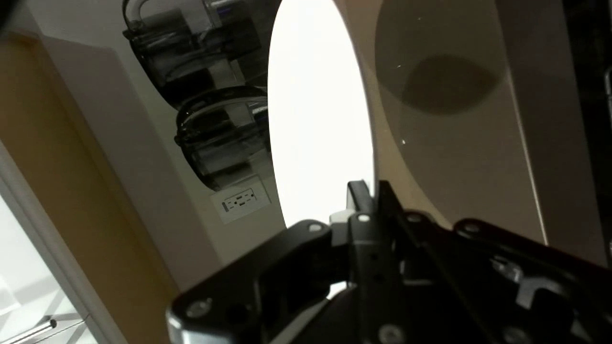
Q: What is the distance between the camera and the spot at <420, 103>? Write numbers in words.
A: Twenty-seven centimetres.
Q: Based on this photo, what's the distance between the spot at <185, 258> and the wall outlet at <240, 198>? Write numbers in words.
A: Nineteen centimetres.
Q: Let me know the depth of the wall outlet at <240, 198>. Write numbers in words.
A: Eighty-three centimetres.
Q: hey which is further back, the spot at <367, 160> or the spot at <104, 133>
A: The spot at <104, 133>.
